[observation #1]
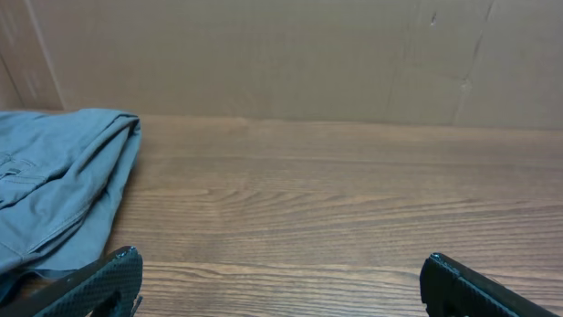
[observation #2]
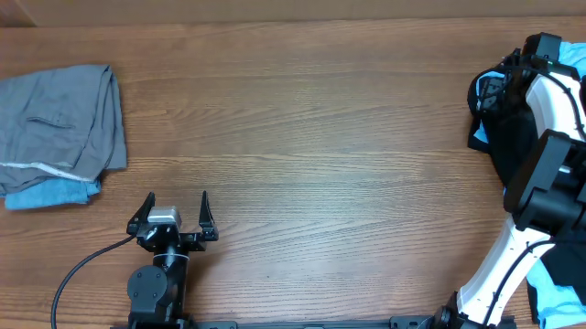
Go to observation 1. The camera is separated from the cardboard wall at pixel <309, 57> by 56.2 cm.
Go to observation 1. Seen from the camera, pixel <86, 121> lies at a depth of 38.4 cm.
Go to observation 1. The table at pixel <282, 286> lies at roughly 28.0 cm from the camera.
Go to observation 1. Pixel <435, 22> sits 53.2 cm from the camera.
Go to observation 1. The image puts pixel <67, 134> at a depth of 36.2 cm.
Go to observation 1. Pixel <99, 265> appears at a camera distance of 7.7 cm.
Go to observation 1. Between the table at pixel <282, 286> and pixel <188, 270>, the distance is 9.4 cm.
